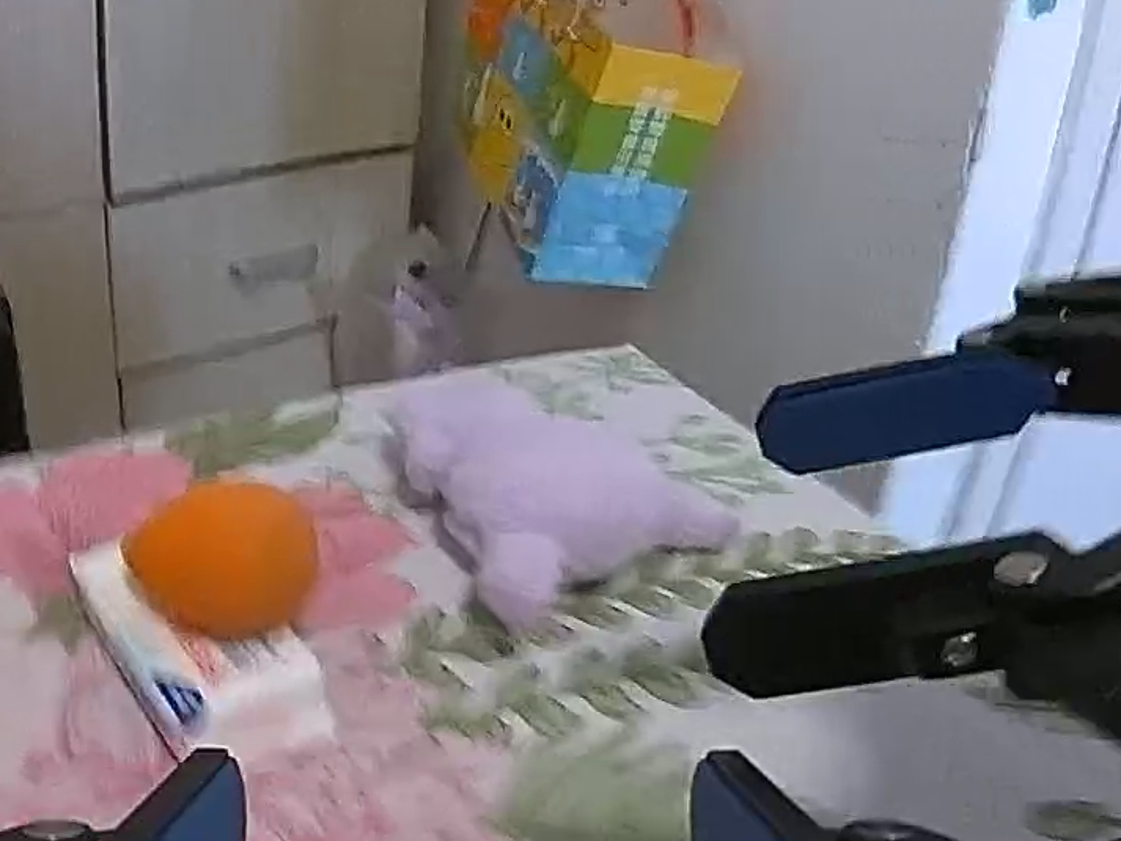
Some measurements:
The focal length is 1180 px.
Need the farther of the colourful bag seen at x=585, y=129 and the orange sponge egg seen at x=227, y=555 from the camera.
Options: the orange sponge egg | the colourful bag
the colourful bag
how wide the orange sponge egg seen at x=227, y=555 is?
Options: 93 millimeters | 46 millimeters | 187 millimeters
46 millimeters
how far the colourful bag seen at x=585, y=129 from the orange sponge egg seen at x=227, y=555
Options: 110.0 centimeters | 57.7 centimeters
57.7 centimeters
